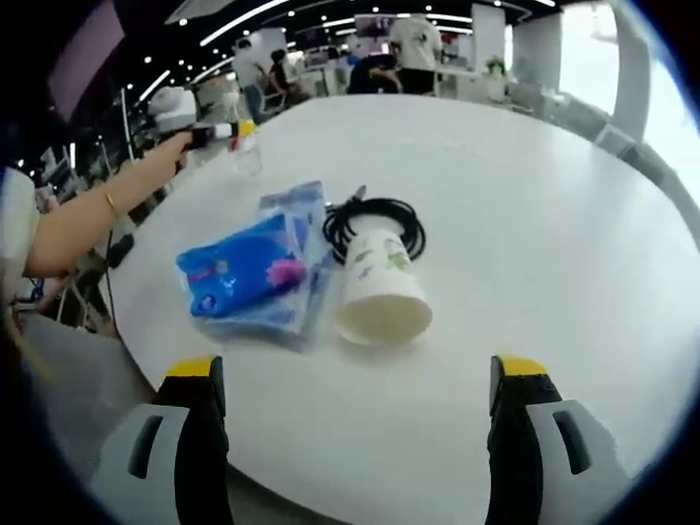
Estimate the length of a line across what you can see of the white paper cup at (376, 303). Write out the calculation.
Real span ≈ 9.1 cm
Edges: (351, 242), (394, 345)
Apparent span = √((394 - 351)² + (345 - 242)²) = 112 px
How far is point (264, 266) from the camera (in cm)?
21.1
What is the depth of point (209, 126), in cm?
25.5
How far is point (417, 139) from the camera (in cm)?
44.3
